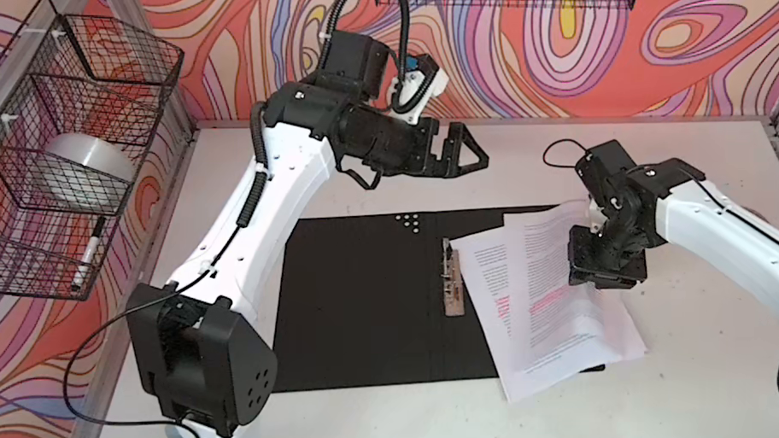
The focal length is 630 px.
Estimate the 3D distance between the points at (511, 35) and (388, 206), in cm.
38.1
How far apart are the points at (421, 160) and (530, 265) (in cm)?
37.8
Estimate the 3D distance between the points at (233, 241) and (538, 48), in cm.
79.2
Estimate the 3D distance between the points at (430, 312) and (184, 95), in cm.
66.3
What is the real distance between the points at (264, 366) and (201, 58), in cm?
80.0
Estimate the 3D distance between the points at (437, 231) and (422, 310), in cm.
15.4
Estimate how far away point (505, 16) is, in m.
1.113
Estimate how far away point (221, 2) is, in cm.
107.6
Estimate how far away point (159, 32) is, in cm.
109.8
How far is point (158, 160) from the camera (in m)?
1.182
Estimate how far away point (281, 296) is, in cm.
98.6
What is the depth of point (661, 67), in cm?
118.9
